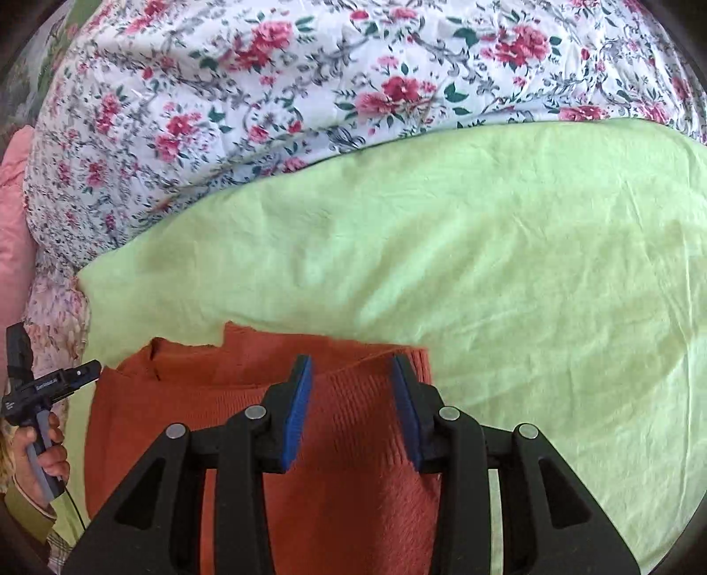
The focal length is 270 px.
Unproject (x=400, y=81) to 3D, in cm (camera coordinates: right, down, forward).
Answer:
(3.0, -12.8, 12.7)

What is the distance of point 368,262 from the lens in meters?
0.19

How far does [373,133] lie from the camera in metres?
0.17

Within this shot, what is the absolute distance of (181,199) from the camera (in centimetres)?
24.5

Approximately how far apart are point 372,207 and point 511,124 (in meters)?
0.13

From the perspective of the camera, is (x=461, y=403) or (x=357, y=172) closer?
(x=461, y=403)

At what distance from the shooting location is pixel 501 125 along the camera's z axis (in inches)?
5.91

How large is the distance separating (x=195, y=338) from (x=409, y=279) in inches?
8.55

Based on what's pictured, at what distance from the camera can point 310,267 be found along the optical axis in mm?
207

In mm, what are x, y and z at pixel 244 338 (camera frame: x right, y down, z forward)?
(-82, 36, 197)

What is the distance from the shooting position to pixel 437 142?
16.6cm

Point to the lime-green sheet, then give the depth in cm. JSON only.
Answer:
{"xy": [486, 248], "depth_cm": 15.9}

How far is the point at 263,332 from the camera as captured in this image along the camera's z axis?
195mm

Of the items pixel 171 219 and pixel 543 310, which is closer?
pixel 543 310

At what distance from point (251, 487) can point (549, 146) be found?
251 millimetres

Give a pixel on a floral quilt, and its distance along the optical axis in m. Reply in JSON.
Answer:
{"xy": [309, 89], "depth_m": 0.142}

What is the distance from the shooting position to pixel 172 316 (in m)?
0.27

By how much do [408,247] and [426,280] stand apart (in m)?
0.03

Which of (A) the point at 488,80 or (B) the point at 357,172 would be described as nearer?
(A) the point at 488,80
